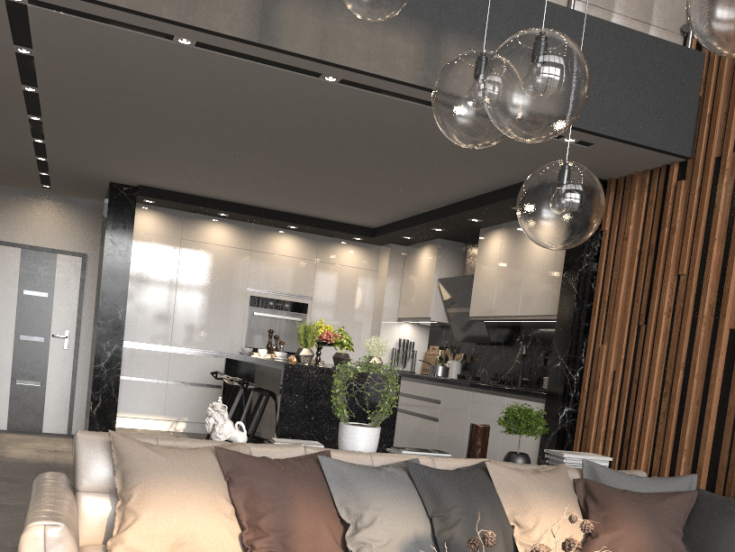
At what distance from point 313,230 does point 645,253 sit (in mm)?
4350

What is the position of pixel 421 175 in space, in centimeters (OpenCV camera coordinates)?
(41, -73, 611)

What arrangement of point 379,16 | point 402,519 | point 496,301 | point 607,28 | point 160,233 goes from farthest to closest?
point 160,233, point 496,301, point 607,28, point 402,519, point 379,16

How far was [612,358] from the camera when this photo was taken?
5149 mm

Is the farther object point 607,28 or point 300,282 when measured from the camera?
point 300,282

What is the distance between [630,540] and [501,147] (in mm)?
2631

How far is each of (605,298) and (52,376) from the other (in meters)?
6.32

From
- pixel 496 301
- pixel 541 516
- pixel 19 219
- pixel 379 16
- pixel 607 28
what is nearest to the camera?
pixel 379 16

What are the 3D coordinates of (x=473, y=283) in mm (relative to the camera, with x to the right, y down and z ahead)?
(987, 75, 7451)

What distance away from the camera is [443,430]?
276 inches

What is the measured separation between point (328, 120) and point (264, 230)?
3.86 m

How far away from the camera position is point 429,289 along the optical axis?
8240 mm

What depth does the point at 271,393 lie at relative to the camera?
5841 mm

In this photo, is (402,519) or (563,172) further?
(402,519)

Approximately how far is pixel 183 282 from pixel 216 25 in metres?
4.85

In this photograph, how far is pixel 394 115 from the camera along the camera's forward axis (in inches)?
188

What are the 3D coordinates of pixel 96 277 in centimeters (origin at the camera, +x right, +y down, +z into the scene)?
(-307, 3, 915)

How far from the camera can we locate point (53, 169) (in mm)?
7654

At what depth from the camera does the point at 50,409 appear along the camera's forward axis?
8842mm

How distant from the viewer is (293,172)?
6.56 m

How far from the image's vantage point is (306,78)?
4.35 metres

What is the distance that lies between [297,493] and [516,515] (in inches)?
41.9

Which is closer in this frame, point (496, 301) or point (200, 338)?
point (496, 301)
